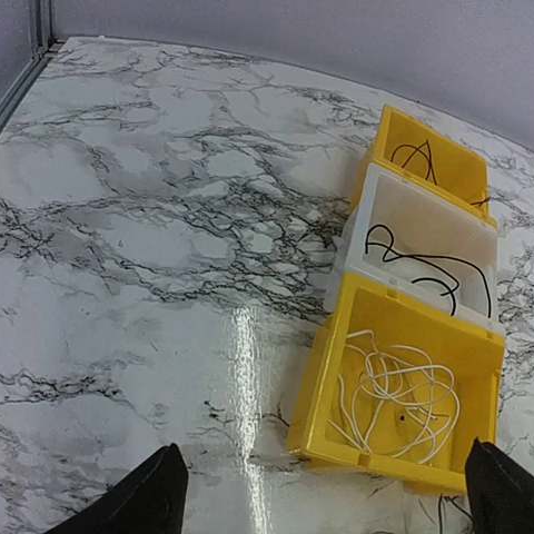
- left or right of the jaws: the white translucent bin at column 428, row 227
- I'd say right.
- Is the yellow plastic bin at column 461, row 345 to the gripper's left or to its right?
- Right, that's it.
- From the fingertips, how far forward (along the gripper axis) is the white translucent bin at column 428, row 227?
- 0.273 meters along the approach axis.
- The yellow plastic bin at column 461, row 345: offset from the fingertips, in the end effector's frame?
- Move the gripper 0.104 meters right, 0.076 meters down and 0.162 meters forward.
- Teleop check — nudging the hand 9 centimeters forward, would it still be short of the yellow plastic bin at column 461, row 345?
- yes
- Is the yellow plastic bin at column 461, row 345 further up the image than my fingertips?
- Yes.
